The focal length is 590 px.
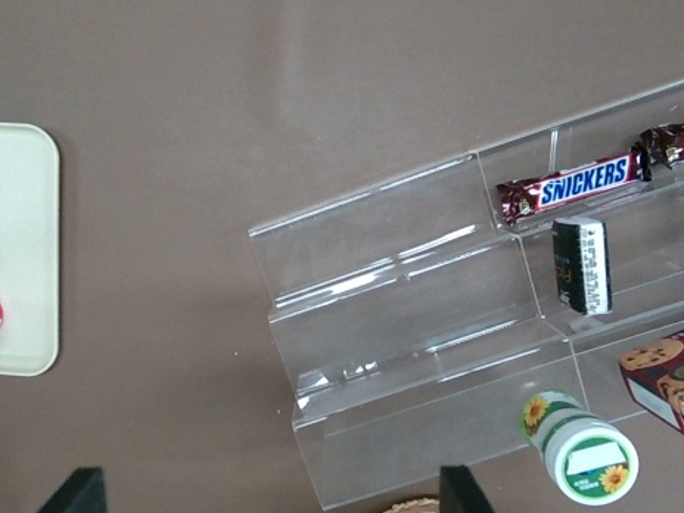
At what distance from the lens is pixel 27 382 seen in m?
0.607

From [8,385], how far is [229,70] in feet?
1.327

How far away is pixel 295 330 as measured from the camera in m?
0.600

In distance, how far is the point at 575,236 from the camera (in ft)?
1.514

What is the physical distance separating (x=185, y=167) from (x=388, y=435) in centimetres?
32.7

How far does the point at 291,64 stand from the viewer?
0.567 metres

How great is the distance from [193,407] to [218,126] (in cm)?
29.4

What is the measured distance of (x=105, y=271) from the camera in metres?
0.592

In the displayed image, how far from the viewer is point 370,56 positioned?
56.8cm

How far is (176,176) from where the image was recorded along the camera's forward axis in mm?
581

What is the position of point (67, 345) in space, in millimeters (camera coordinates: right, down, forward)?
(-289, 94, 602)

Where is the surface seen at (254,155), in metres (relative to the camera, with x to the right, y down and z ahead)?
(-0.087, -0.100, 0.579)

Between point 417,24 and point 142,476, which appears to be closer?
point 417,24

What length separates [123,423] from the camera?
0.614 metres

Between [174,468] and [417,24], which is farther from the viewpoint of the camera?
[174,468]

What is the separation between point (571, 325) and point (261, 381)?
0.306 metres

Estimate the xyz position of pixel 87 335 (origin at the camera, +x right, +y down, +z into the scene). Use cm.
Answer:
(-26.6, 8.3, 60.1)

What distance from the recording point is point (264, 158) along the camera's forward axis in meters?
0.579

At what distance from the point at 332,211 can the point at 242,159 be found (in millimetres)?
103

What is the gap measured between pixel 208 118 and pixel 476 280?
12.29 inches
